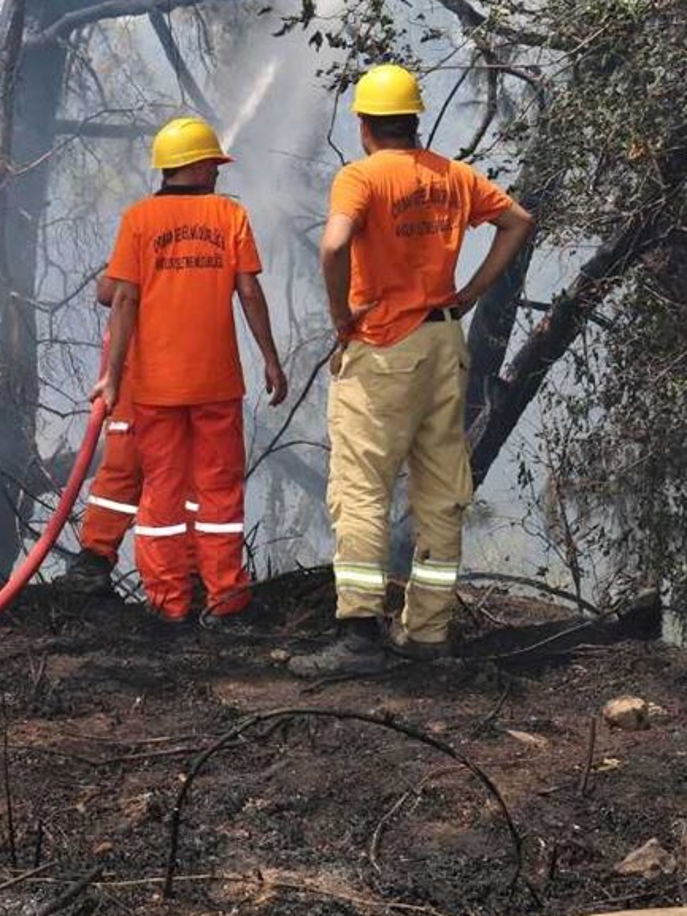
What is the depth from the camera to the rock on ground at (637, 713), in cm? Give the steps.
Edge pixels: (601, 712), (665, 712)
Real span parallel to the image plane ≈ 17.2 cm
Apparent span = 665 − 601 = 64 px
Focal length ≈ 1690 px
Distance from the camera = focal length × real span ÷ apparent span = 1690 × 17.2 ÷ 64 = 454.2 cm
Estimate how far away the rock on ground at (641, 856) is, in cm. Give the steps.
Edge pixels: (616, 873), (662, 843)
Real span parallel to the image plane ≈ 10.9 cm
Apparent span = √((662 − 616)² + (873 − 843)²) = 55 px
Distance from the camera = focal length × real span ÷ apparent span = 1690 × 10.9 ÷ 55 = 334.9 cm
